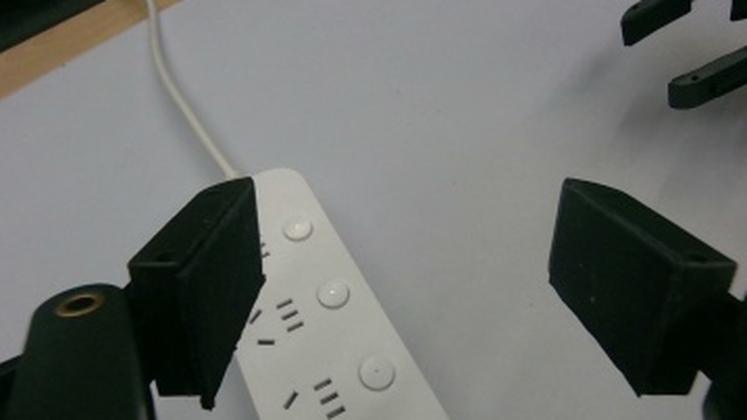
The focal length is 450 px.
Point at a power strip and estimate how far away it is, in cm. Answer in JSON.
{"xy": [350, 412], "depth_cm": 18.2}
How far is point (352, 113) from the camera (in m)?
0.33
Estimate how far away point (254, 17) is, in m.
0.41
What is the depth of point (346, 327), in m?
0.20
